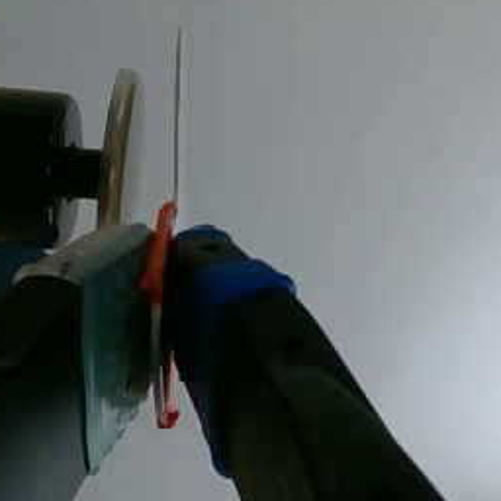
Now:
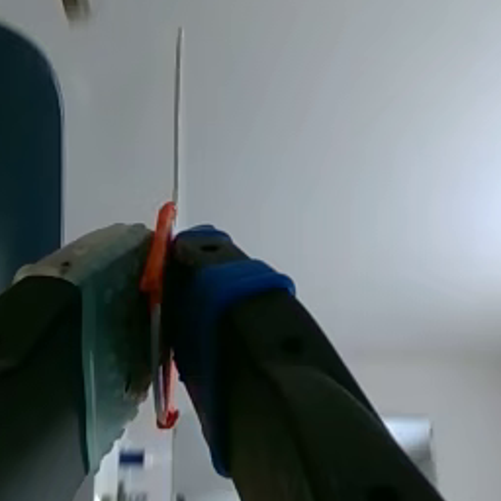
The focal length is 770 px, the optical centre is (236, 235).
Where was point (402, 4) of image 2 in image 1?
[393, 209]
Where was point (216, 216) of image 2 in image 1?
hidden
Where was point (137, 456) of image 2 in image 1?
out of view
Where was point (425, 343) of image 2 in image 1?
out of view
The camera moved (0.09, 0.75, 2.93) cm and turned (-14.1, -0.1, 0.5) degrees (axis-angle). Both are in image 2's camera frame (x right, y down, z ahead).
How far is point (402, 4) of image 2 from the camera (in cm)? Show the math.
Match in image 1: (393, 209)
Lens distortion: small
Without the rotation = (393, 209) rotated by (14.1, 0.1, -0.5) degrees = (400, 12)
Parallax in y = 12 - 4 = 8 px, too small to triangulate
Depth by eye ≈ 131.0 cm
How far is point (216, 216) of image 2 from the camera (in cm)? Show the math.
Match in image 1: hidden, so can't triangulate
Depth by eye ≈ 201.1 cm
